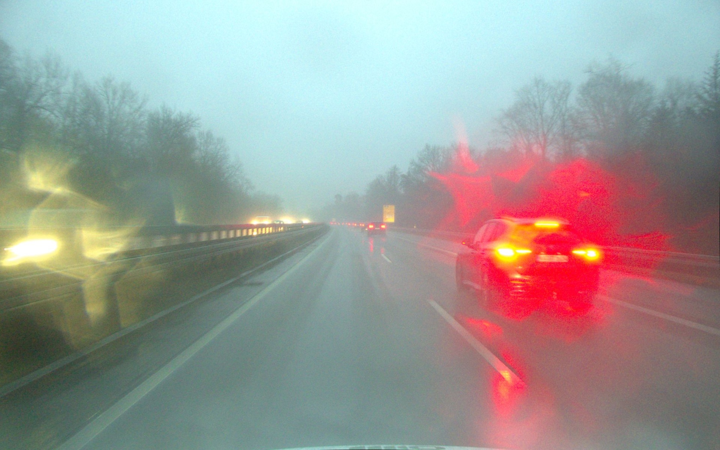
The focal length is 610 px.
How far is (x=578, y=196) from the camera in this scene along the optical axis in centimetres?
893

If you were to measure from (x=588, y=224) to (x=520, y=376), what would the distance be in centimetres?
352

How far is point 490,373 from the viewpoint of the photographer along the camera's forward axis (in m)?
6.41

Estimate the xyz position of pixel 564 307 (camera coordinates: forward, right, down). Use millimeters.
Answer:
(8858, 2906, 1203)

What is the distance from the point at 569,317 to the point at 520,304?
2.38 ft

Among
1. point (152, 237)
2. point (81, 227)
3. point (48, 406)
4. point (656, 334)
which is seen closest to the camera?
point (48, 406)

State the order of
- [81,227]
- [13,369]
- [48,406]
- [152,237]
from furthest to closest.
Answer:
1. [152,237]
2. [81,227]
3. [13,369]
4. [48,406]

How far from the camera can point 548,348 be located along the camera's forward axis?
8.49 m

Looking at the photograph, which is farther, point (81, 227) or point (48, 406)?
point (81, 227)

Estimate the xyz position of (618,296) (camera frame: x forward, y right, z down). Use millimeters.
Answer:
(8910, 3716, 1052)

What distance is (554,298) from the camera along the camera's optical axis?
891 cm

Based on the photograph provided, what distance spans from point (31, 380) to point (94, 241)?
14.3ft

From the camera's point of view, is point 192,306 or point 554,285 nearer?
point 554,285

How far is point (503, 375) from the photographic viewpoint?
6.29 meters

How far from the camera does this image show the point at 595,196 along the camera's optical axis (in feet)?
29.1

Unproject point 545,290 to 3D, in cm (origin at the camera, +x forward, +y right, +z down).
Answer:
(890, 263, 97)

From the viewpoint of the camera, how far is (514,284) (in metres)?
9.03

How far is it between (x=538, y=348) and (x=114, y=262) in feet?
21.4

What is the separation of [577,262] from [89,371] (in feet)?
21.9

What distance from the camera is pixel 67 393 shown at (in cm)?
550

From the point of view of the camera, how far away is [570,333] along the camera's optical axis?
869cm

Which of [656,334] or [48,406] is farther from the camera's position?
[656,334]

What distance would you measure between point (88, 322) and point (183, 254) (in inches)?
203
